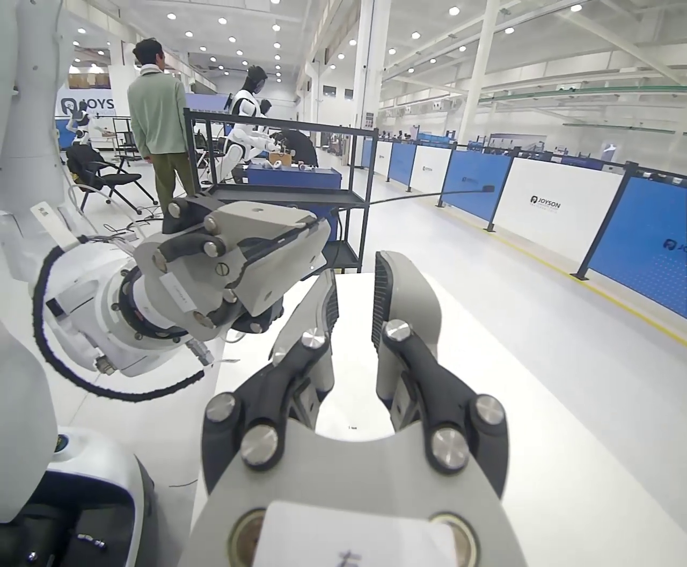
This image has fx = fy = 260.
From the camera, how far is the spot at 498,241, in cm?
Depth: 363.0 cm.

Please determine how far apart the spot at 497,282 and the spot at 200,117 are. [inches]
About 106.3 in, straight-line.

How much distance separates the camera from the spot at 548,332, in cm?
The spot at 548,332 sits about 187.6 cm away.

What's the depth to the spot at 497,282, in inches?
I'd say 98.8 in.

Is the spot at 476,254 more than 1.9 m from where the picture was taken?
Yes.

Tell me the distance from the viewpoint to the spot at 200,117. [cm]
102.4 cm.

